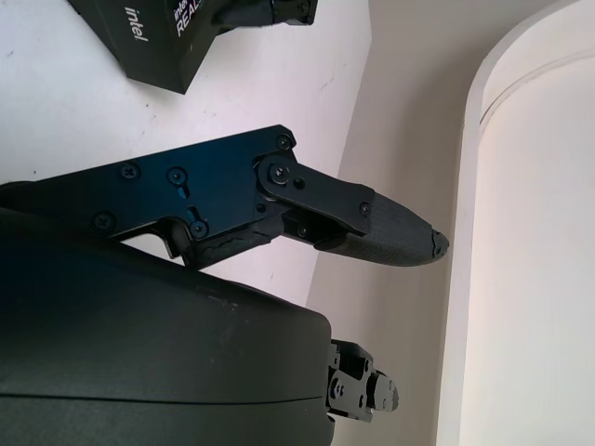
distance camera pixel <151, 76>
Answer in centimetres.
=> 23.2
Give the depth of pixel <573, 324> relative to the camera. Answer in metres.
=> 0.690
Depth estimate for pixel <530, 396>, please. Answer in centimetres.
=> 67.1
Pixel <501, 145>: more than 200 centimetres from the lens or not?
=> no
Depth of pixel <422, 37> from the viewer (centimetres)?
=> 104.7
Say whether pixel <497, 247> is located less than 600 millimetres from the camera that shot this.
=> no
